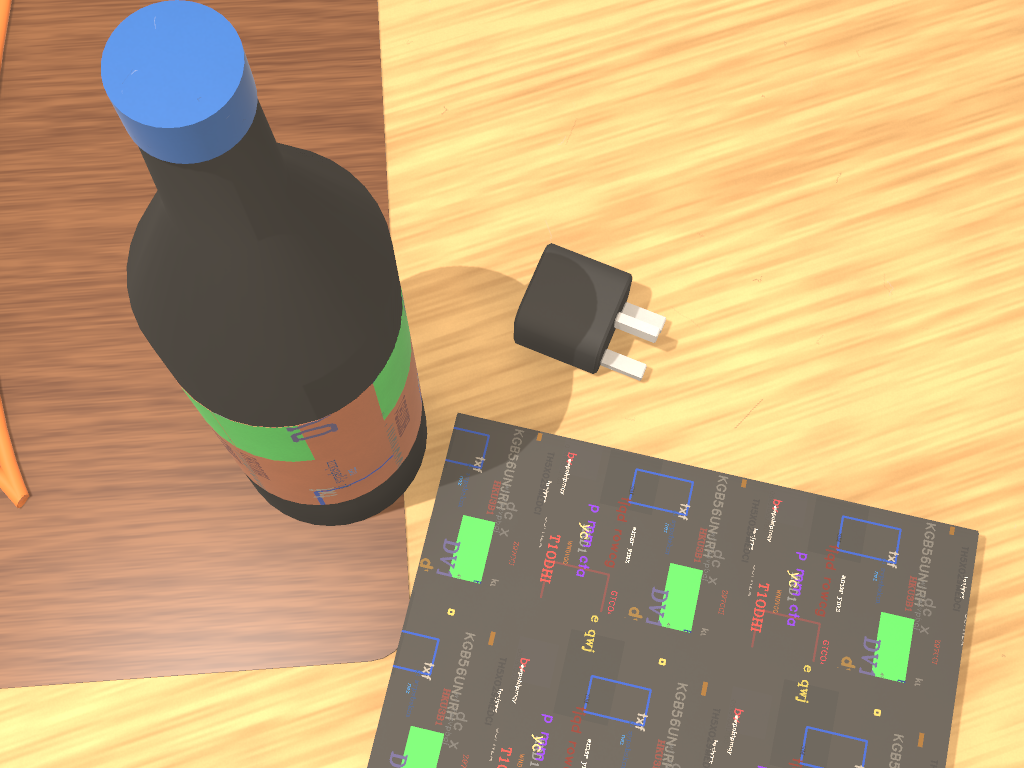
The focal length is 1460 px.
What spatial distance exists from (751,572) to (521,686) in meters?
0.099

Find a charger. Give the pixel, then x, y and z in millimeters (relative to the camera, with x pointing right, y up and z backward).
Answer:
(582, 313), at (28, 28, -574)

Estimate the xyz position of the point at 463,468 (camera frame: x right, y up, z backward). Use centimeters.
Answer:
(-1.9, -3.3, -57.4)

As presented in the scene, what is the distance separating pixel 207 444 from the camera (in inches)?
23.33

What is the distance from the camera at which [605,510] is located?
57.0 cm

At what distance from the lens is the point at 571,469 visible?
1.885 ft

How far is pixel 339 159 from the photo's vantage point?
0.630 m

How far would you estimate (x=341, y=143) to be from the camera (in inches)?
24.87

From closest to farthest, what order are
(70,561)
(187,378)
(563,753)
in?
(187,378) → (563,753) → (70,561)

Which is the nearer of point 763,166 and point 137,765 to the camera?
point 137,765

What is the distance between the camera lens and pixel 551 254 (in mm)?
581

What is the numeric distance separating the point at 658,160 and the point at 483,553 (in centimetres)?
19.1

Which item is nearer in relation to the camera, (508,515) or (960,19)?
(508,515)

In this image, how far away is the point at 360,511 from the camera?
568mm

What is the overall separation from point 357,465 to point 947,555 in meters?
0.233

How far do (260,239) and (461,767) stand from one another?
255 mm

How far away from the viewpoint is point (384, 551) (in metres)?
0.580

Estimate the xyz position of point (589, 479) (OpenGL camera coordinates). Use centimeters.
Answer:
(3.0, -3.7, -57.3)
